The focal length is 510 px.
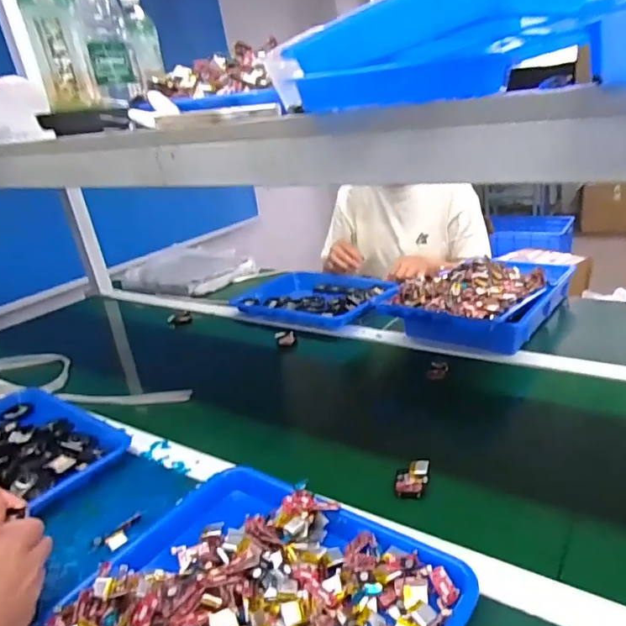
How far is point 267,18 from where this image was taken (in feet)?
7.60

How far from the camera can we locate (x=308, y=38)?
430 millimetres

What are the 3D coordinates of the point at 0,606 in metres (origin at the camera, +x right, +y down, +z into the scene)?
(-0.238, 0.227, 0.417)

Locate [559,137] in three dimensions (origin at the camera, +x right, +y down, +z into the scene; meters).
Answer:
(0.159, -0.113, 0.313)

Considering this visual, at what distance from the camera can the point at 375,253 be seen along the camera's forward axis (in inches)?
51.51

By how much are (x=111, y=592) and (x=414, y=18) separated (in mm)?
545

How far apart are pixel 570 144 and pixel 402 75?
0.468 ft

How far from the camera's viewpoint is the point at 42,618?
1.521 ft

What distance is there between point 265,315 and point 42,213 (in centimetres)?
110.7

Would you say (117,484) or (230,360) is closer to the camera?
(117,484)

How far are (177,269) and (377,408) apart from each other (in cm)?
82.7

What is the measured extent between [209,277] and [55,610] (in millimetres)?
920

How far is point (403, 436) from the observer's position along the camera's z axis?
0.79 meters

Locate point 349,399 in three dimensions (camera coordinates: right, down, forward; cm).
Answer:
(6.2, 14.3, 82.9)

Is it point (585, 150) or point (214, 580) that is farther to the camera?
point (214, 580)

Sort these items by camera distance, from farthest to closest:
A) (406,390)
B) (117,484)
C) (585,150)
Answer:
1. (406,390)
2. (117,484)
3. (585,150)

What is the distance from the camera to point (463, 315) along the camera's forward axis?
0.78 metres

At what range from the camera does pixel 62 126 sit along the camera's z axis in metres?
0.64

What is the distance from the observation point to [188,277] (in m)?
1.35

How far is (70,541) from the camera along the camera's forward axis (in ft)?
1.97

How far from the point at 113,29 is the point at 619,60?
0.70m

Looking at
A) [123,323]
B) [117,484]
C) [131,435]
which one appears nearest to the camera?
[117,484]

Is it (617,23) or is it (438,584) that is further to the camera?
(438,584)
